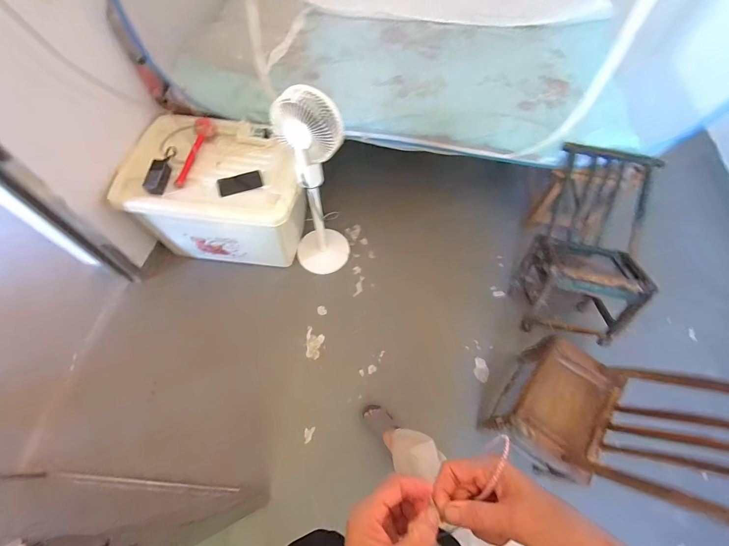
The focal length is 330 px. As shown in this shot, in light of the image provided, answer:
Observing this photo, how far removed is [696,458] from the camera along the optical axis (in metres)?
0.85

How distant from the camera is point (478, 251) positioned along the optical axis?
1.63 m

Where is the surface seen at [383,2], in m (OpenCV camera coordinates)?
(0.121, -1.732, 2.129)

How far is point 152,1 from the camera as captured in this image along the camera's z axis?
120.7 centimetres

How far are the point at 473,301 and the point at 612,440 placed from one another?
0.68 meters

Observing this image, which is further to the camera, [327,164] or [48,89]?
[327,164]

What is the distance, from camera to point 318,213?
134.8cm

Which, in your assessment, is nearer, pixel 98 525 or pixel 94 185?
pixel 98 525

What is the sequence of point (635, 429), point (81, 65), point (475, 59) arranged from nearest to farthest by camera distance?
point (635, 429) < point (81, 65) < point (475, 59)

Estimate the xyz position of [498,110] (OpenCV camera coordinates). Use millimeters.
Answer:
(576, -699, 1430)

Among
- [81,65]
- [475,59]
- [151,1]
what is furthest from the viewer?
[475,59]

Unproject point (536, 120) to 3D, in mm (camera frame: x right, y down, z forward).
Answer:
(725, -646, 1404)

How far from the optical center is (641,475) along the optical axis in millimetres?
918

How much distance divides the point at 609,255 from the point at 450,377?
2.753 ft

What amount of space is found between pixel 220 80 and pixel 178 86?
170mm

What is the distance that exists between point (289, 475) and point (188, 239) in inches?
40.66

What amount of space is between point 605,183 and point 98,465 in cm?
205.5

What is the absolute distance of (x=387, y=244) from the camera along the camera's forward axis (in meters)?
1.71

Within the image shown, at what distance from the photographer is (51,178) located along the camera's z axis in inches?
41.43

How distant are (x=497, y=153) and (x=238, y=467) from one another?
1.70 m

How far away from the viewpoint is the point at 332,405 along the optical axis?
1474 mm

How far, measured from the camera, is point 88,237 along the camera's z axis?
47.20 inches

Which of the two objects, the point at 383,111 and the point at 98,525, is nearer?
the point at 98,525
